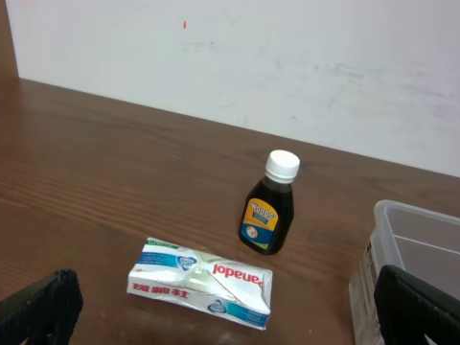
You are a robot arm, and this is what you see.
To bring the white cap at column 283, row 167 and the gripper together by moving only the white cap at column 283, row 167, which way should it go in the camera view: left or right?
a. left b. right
a

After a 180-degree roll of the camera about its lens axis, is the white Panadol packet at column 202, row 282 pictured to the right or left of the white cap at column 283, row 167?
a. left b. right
b

